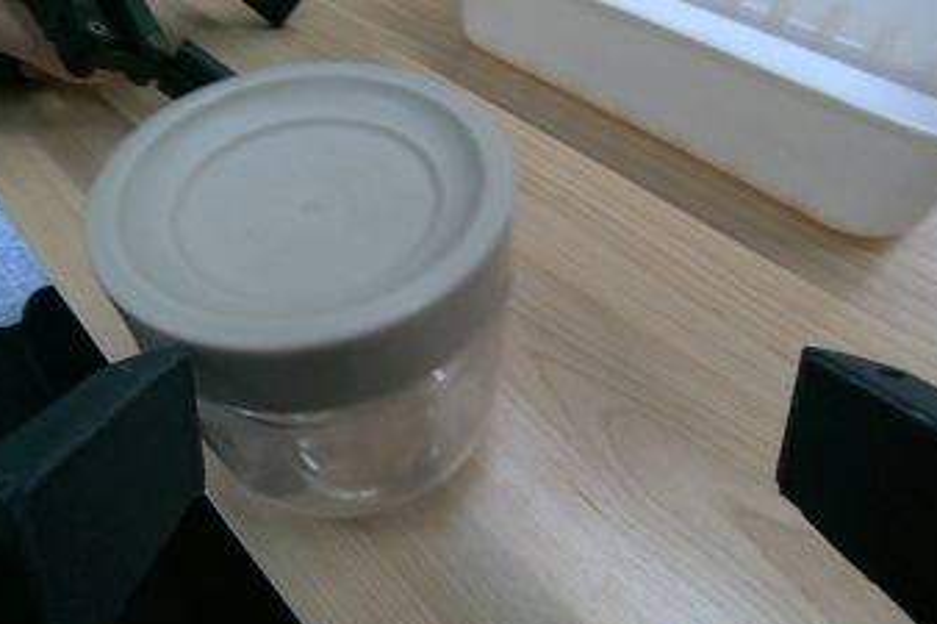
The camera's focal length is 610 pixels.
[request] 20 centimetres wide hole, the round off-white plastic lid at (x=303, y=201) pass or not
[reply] yes
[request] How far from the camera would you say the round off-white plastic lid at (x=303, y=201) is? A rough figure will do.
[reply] 0.12 metres
